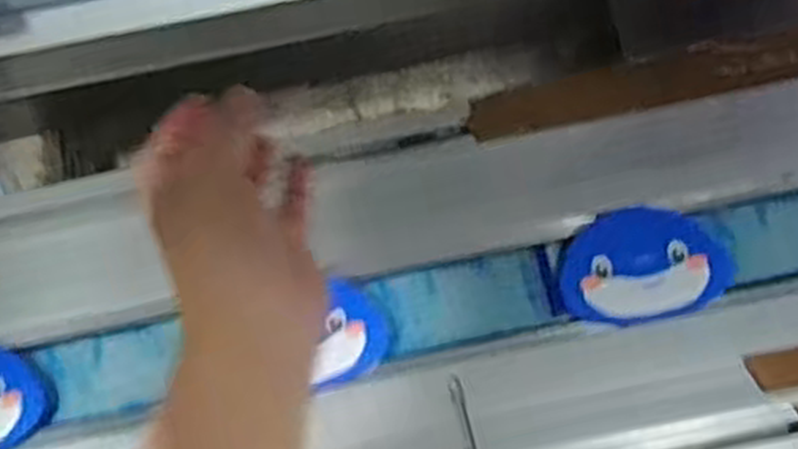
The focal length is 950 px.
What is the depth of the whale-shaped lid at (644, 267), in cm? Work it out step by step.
Opposite edges: (556, 280), (729, 248)
Physical size ≈ 10.1 cm
Size in the image = √((729 − 556)² + (280 − 248)²) = 176 px
Depth = focal length × physical size ÷ size in the image = 950 × 10.1 ÷ 176 = 54.5 cm
